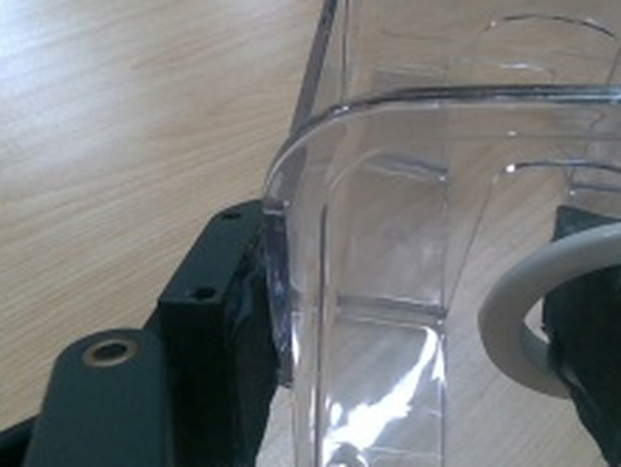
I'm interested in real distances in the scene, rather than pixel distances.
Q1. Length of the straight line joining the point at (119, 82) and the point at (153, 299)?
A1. Looks like 5.4 inches.

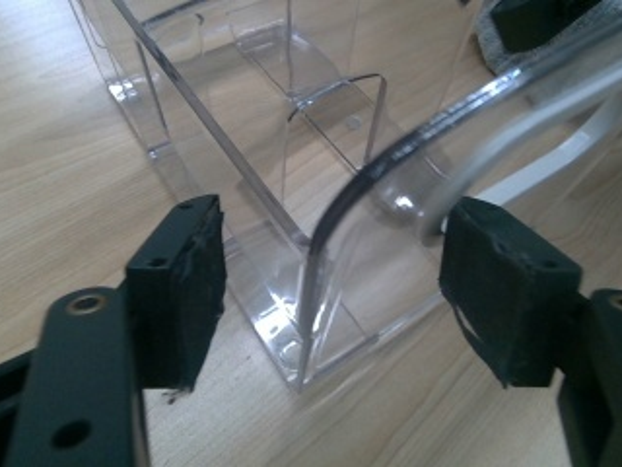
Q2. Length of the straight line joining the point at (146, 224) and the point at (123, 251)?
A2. Looks like 0.7 inches.

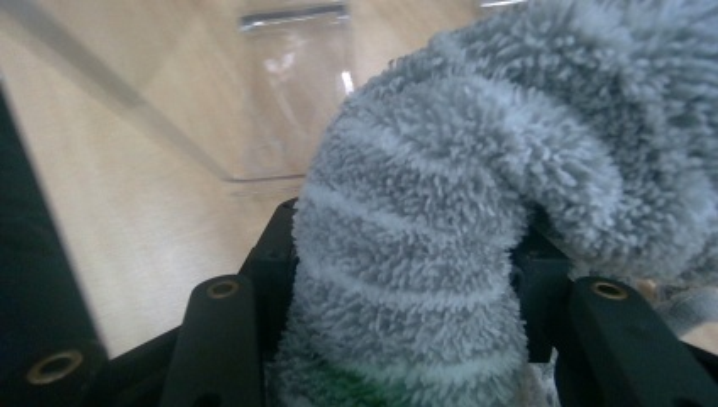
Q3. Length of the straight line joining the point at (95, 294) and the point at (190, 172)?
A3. Looks like 2.2 inches.

